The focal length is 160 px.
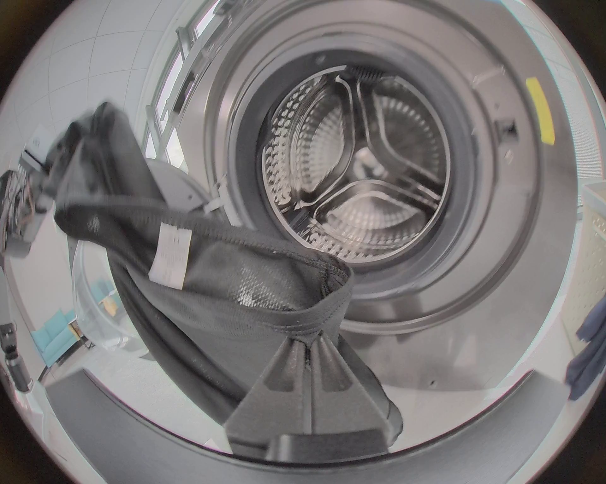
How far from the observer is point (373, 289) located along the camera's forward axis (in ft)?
0.65

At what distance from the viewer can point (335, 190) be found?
1.525 ft

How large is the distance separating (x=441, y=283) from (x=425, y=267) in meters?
0.03

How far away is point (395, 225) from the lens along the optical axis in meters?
0.42

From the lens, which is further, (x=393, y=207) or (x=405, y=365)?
(x=393, y=207)

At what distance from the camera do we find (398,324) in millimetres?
198

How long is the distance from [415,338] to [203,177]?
0.48 meters

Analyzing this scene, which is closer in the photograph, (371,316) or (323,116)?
(371,316)

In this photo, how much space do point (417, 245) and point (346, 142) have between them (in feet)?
1.07

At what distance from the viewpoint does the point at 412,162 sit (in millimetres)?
327

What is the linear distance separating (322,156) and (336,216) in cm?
18.8

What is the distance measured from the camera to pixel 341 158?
16.01 inches

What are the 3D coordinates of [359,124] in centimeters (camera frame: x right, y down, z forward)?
(13.9, -29.4, 34.4)

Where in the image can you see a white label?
(168, 249)

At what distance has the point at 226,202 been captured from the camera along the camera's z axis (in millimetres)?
287

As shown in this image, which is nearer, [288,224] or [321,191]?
[288,224]

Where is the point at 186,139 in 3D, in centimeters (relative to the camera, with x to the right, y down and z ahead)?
(-25.6, -22.5, 27.3)

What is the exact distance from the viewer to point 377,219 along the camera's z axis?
43.6 centimetres
